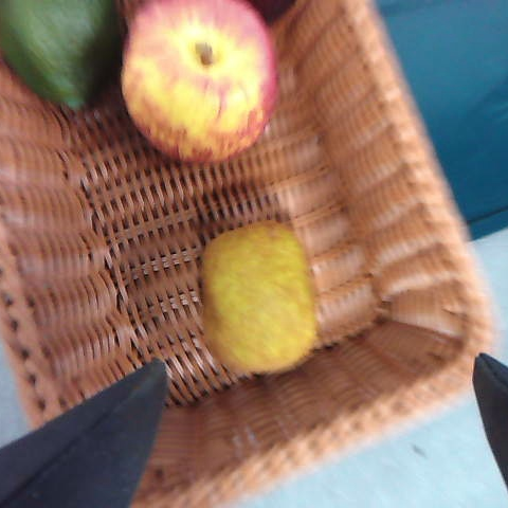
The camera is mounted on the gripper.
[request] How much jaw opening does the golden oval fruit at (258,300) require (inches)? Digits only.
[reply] 2.0
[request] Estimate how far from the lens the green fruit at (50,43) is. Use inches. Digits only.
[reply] 8.4
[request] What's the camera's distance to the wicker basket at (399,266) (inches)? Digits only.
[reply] 9.9
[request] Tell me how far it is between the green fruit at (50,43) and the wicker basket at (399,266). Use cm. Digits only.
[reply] 19.2
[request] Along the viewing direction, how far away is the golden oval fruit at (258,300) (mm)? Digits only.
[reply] 211
